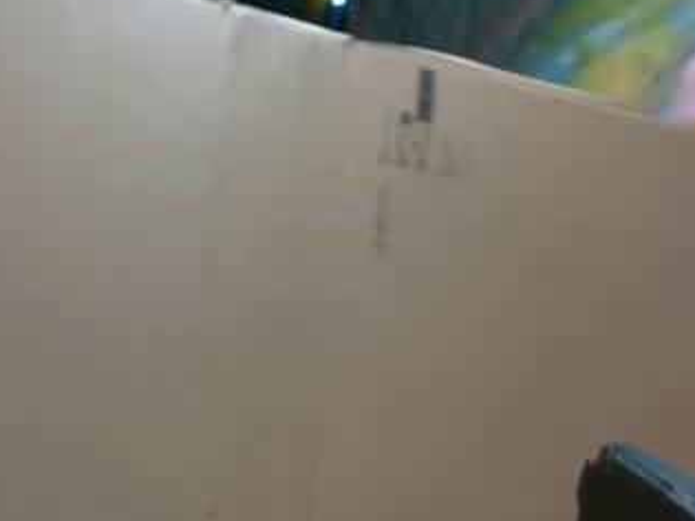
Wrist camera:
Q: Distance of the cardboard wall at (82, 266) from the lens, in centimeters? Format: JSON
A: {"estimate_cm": 64.7}
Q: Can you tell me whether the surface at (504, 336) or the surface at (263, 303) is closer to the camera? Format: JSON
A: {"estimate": "surface at (263, 303)"}
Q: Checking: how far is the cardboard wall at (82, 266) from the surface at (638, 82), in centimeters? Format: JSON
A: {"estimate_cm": 141.3}
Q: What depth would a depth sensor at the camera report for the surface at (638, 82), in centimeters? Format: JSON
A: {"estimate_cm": 167.4}
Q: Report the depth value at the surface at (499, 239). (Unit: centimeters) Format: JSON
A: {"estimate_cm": 85.8}
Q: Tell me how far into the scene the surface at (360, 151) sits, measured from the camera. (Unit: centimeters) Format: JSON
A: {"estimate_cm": 79.1}
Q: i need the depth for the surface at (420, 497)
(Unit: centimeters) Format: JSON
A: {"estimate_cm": 77.6}
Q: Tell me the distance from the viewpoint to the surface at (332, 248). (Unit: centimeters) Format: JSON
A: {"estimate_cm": 76.3}
